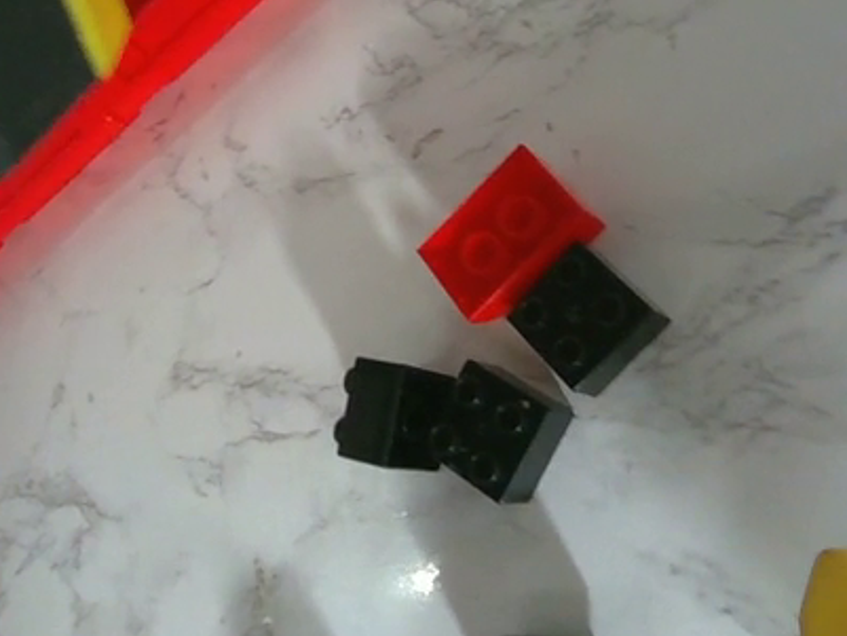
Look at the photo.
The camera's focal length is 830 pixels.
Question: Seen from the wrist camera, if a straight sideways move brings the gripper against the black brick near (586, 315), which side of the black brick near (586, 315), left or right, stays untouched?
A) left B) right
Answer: B) right

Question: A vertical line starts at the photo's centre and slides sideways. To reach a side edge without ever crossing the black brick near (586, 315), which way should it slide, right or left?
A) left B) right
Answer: A) left

